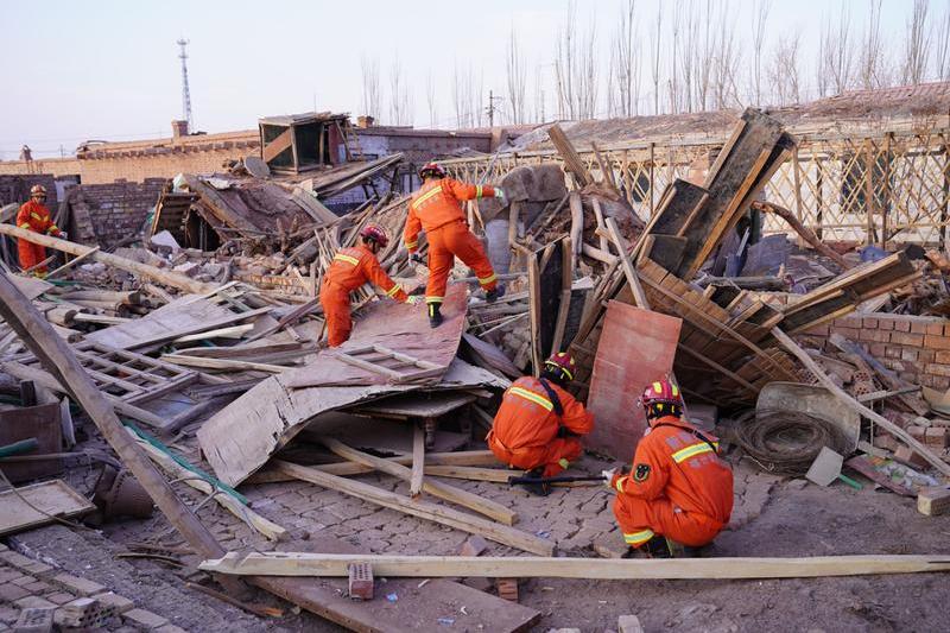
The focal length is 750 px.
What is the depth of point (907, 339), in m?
7.225
